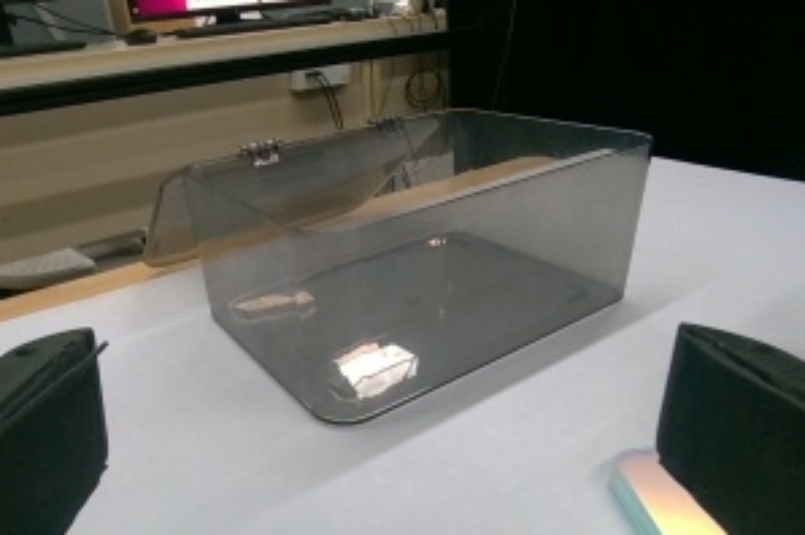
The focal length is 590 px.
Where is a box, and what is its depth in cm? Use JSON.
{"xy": [409, 241], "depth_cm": 24.7}
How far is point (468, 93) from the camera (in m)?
1.53
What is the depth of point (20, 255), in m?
1.38
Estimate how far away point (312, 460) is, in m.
0.26
